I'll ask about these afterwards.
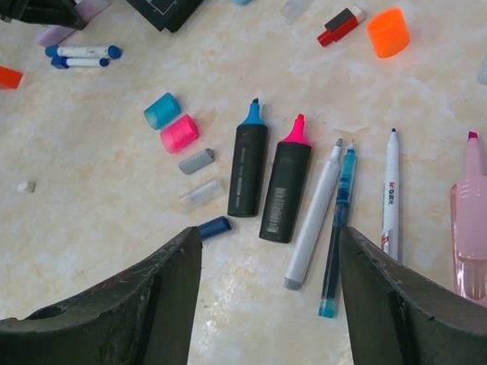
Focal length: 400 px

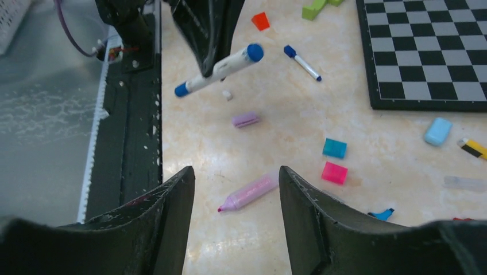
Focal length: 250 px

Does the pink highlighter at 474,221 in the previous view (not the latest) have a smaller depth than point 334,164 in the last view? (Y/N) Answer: Y
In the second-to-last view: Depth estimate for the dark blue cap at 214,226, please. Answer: 314 millimeters
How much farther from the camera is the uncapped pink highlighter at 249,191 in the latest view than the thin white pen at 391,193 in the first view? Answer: 102 millimeters
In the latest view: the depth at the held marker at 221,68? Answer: 222 millimeters
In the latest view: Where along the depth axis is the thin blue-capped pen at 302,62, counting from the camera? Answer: 463 millimeters
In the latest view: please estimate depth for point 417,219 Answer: 311 millimeters
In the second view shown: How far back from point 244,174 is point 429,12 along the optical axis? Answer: 90 millimeters
